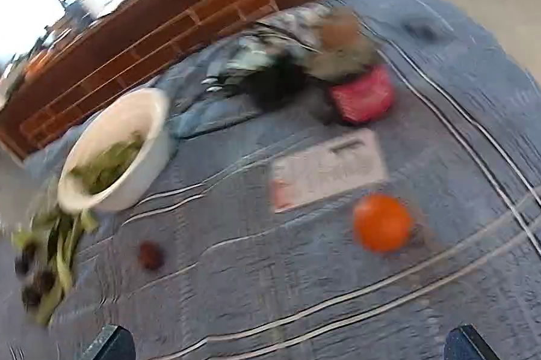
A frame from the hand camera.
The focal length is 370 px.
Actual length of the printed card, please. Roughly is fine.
9 cm
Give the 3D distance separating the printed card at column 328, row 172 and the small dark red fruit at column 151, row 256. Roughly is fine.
15 cm
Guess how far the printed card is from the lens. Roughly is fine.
27 cm
